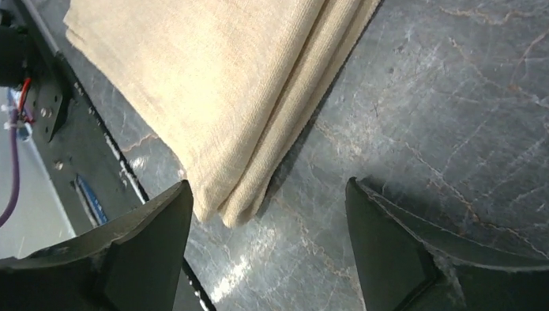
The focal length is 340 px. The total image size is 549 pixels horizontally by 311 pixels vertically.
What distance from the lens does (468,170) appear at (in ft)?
0.41

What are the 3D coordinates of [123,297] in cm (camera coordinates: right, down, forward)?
(-3.6, 3.4, 8.1)

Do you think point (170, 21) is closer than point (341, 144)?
No

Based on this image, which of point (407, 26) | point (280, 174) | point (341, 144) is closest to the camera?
point (407, 26)

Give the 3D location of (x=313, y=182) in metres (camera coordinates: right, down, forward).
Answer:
(0.019, 0.013, 0.166)

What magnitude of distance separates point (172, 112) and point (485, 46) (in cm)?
18.0

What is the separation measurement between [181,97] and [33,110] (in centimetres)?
24.0

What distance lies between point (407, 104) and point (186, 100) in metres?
0.14

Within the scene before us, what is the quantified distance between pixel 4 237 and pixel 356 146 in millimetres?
546

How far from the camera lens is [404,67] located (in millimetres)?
135

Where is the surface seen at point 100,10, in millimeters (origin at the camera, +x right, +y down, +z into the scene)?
(-143, -119, 277)

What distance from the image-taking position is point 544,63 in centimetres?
10.9

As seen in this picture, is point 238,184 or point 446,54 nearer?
point 446,54

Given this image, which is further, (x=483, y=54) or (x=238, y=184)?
(x=238, y=184)

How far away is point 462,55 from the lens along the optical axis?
0.403ft

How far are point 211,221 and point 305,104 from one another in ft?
0.33

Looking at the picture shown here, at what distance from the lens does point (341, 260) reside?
16.0cm

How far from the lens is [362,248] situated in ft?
0.41

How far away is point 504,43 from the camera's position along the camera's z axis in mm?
115

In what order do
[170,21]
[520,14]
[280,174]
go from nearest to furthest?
1. [520,14]
2. [280,174]
3. [170,21]

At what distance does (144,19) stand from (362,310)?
0.23m

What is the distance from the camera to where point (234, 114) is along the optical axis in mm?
180

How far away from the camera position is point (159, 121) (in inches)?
9.38
